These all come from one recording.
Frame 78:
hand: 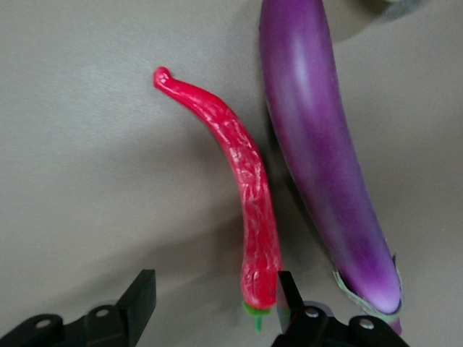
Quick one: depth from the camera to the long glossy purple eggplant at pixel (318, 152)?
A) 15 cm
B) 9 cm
A
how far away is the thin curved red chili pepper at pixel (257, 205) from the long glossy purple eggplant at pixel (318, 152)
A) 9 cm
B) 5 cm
B
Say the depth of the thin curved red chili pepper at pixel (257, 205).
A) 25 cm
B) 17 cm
B
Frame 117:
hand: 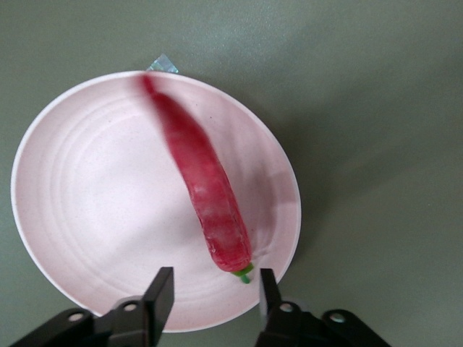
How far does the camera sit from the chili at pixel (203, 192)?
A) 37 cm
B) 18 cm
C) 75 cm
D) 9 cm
B
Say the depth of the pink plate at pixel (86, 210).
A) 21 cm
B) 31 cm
A
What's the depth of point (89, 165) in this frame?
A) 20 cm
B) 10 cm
A
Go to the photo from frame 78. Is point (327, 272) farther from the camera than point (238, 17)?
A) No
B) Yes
B
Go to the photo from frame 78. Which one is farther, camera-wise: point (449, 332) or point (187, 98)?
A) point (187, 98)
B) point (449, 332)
B
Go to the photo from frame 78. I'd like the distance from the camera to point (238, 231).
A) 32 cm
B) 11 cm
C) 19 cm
C
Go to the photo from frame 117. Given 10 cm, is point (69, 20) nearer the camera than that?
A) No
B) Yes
A
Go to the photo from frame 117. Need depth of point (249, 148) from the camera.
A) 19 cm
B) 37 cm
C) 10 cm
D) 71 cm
A
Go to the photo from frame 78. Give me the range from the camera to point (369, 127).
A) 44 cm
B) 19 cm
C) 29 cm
B
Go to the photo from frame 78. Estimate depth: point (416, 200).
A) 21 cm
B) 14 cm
A
